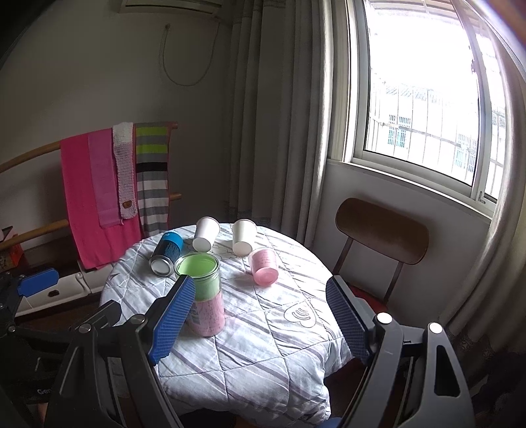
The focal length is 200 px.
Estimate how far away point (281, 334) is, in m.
0.307
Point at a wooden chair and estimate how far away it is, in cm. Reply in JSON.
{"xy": [381, 230], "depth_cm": 71.3}
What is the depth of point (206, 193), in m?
1.596
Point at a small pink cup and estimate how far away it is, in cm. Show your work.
Location: (263, 266)
Edge pixels: (260, 248), (268, 286)
Size in the image = sqrt((268 - 260)**2 + (286 - 248)**2) = 39 px
Physical size ~ 8.4 cm
Depth = focal length * physical size / size in the image = 200 * 8.4 / 39 = 43.1 cm
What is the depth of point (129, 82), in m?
0.906
